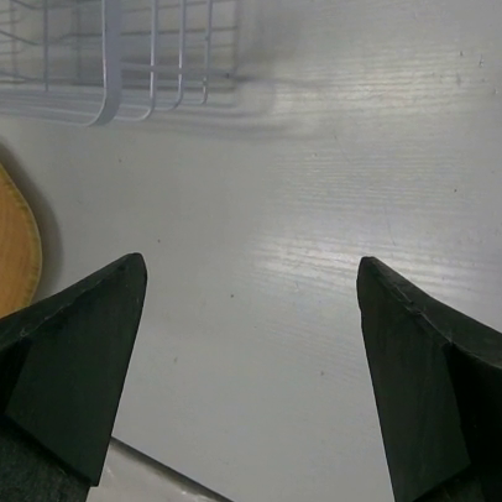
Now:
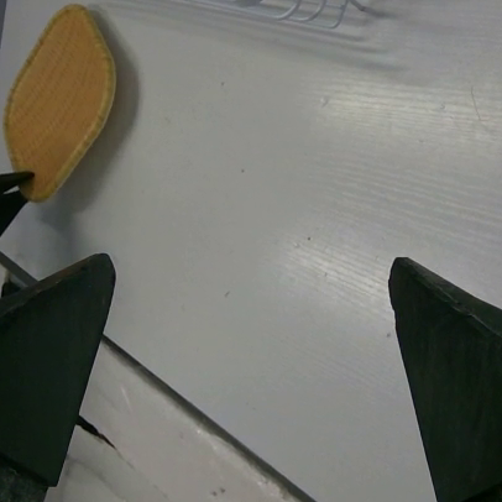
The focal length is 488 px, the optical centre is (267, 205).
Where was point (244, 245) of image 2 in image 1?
[178, 312]
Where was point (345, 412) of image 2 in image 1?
[305, 450]
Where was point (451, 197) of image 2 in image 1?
[343, 237]
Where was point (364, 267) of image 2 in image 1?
[286, 315]
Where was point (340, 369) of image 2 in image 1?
[290, 412]
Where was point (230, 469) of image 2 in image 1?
out of view
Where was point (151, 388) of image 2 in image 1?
[133, 462]
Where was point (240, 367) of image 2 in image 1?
[205, 427]
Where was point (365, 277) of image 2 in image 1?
[289, 324]
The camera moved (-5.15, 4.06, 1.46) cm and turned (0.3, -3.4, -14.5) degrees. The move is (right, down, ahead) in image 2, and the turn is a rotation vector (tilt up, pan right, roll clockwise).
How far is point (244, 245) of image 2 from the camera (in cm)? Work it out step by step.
In image 1: (178, 312)
Lens distortion: small
With the camera's turn undone = (178, 312) rotated by (-0.3, 3.4, 14.5) degrees = (183, 292)
Disparity in x = 183 - 244 = -61 px
Pixels from centre = 183 - 267 = -84 px
Depth = (focal length · move right - pixels from centre · move ahead) / disparity = (488 · (-5.15) - (-84) · 1.46) / (-61) = (-2513.2 - (-122.64)) / (-61) = -2390.56 / (-61) = 39.2 cm
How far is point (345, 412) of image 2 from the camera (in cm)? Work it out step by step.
In image 1: (305, 450)
Lens distortion: small
With the camera's turn undone = (305, 450) rotated by (-0.3, 3.4, 14.5) degrees = (271, 459)
Disparity in x = 271 - 345 = -74 px
Pixels from centre = 271 - 267 = 4 px
Depth = (focal length · move right - pixels from centre · move ahead) / disparity = (488 · (-5.15) - 4 · 1.46) / (-74) = (-2513.2 - 5.84) / (-74) = -2519.04 / (-74) = 34.0 cm
